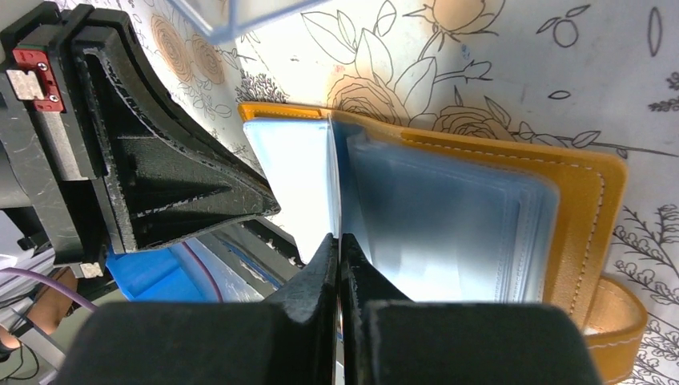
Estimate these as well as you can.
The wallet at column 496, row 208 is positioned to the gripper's right.
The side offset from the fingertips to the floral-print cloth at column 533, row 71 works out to 4.6 cm right.
